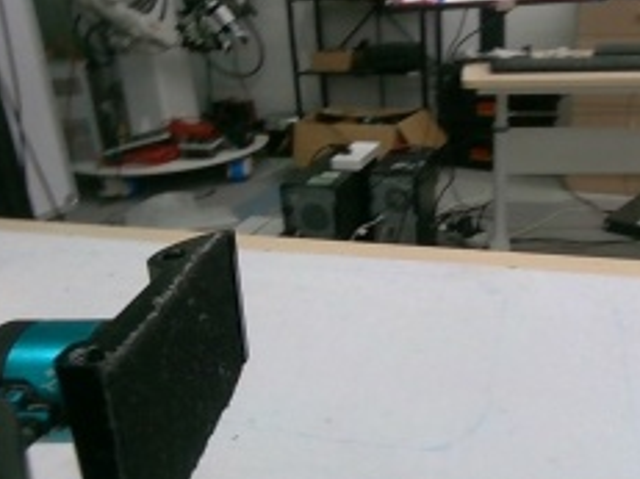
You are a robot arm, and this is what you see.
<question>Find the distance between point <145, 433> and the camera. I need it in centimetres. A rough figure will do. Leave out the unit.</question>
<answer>7</answer>
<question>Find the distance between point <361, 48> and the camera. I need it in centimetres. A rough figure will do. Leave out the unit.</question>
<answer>343</answer>
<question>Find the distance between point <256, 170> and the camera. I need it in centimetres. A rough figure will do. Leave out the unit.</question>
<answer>339</answer>
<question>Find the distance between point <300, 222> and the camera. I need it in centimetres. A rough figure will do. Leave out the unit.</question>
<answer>174</answer>
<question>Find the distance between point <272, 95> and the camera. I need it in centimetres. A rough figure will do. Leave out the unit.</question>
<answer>371</answer>
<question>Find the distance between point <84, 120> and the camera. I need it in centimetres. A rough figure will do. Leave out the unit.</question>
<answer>304</answer>
